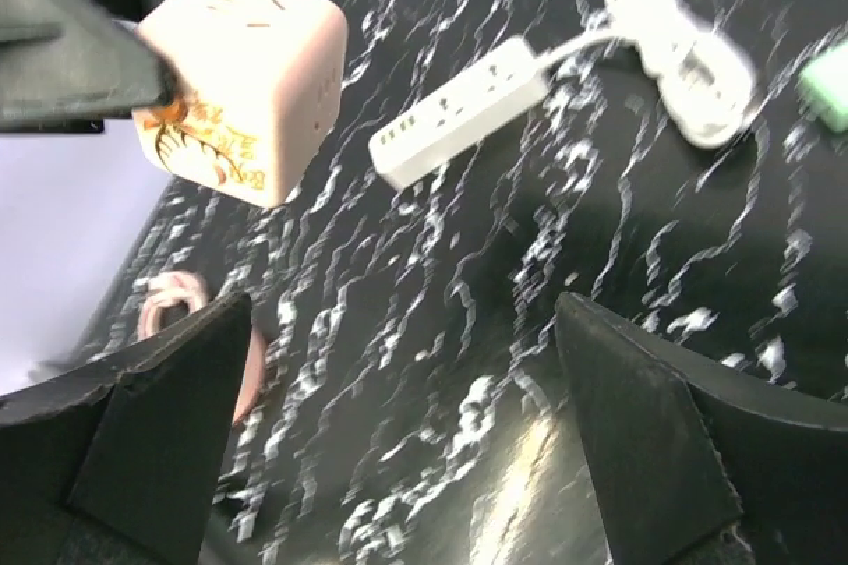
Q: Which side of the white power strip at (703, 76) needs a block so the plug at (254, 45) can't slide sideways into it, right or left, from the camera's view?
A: Left
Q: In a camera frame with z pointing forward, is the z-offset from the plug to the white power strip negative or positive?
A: Positive
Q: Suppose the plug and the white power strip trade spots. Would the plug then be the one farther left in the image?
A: No
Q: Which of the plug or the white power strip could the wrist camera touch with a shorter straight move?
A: The plug
